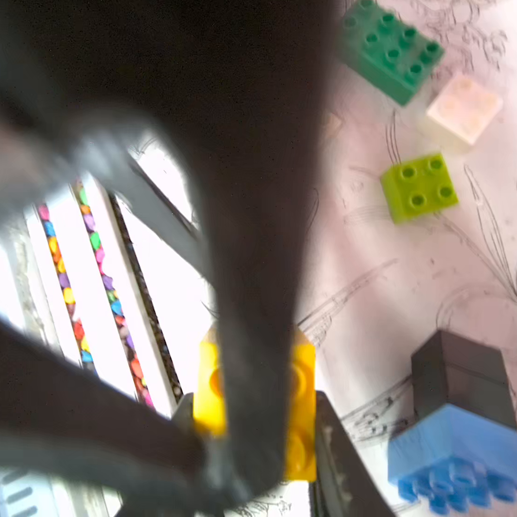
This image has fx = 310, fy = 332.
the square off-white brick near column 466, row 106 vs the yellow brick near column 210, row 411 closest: The yellow brick
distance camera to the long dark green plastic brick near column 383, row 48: 19.6cm
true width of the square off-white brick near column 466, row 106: 3.2cm
